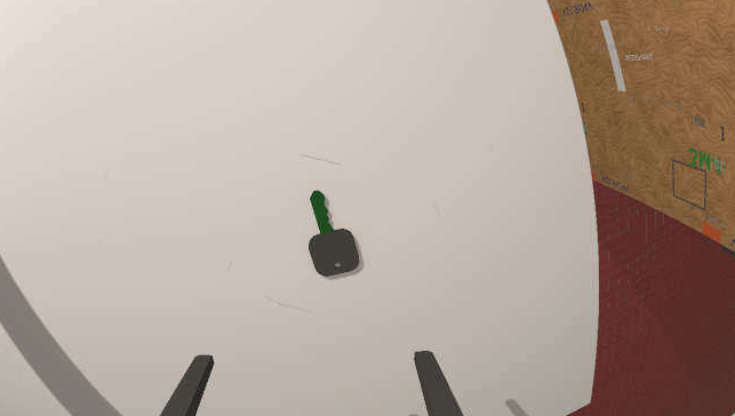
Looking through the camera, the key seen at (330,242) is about 7.6 inches away.
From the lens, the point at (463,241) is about 8.0 inches away.
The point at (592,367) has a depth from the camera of 9.9 inches.
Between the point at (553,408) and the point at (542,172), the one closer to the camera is the point at (542,172).
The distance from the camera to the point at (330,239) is 7.6 inches.
